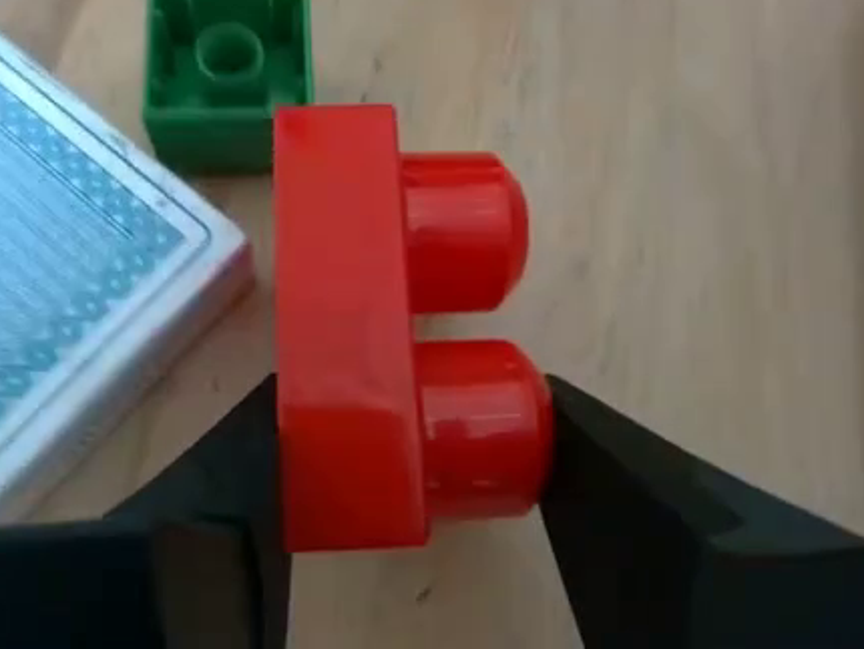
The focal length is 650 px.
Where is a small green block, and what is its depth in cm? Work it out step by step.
Pixel: (228, 29)
Endpoints: (145, 79), (310, 79)
Span in the image = 310 − 145 = 165 px
Actual span ≈ 3.1 cm
Distance from the camera = focal length × actual span / span in the image = 650 × 3.1 / 165 = 12.2 cm
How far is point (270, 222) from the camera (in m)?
0.137
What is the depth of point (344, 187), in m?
0.095
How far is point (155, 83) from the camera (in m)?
0.124
